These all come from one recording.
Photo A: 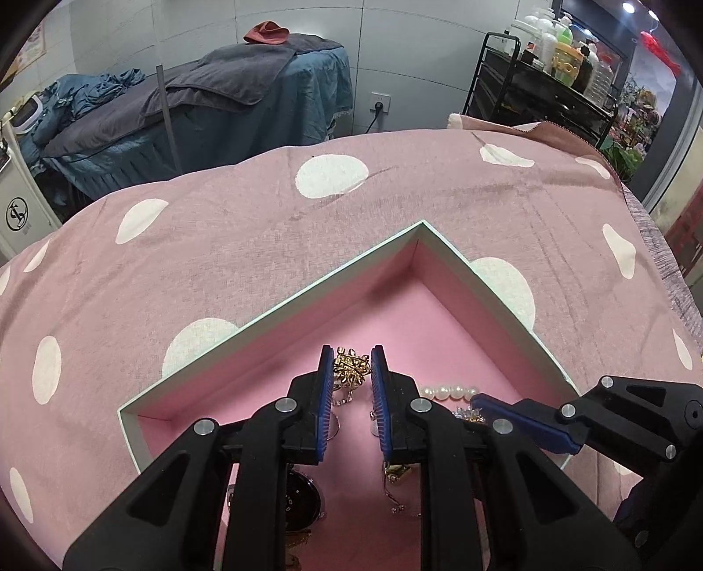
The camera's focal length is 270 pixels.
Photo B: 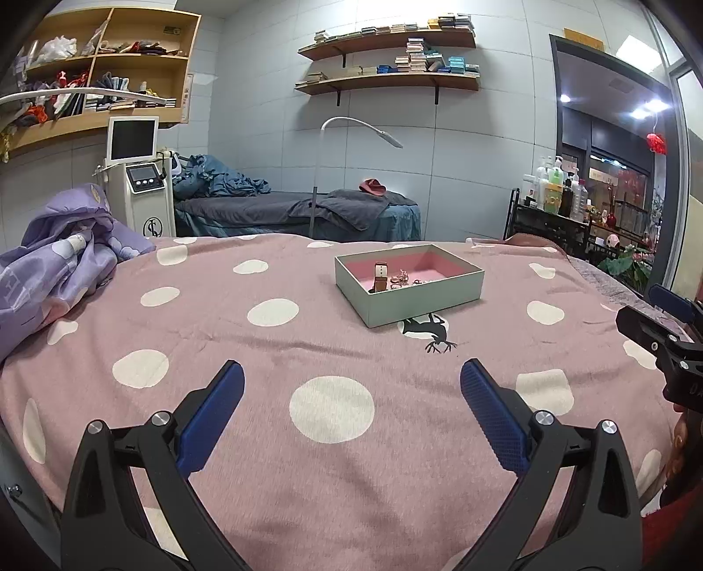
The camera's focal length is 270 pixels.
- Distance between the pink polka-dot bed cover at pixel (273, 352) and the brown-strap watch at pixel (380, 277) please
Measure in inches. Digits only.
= 7.2
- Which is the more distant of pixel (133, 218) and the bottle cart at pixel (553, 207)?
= pixel (133, 218)
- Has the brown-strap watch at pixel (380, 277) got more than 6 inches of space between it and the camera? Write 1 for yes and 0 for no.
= 1
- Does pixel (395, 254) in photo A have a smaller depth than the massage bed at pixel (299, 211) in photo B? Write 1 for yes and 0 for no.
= 1
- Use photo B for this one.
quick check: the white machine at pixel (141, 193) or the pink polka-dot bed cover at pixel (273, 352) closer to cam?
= pink polka-dot bed cover
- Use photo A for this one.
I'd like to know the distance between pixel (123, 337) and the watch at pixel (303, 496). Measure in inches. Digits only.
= 6.6
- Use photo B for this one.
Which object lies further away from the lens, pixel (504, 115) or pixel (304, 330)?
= pixel (504, 115)
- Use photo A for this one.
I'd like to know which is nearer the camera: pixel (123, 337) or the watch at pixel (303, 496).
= watch at pixel (303, 496)
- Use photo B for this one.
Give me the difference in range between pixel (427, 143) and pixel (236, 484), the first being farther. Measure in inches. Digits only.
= 50.6
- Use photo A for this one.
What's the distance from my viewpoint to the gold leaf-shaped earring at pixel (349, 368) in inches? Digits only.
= 4.9
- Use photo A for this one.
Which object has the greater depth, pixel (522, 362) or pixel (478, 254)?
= pixel (478, 254)
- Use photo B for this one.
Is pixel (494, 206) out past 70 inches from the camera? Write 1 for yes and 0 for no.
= 0
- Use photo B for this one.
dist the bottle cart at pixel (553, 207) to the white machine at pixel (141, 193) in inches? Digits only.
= 74.9
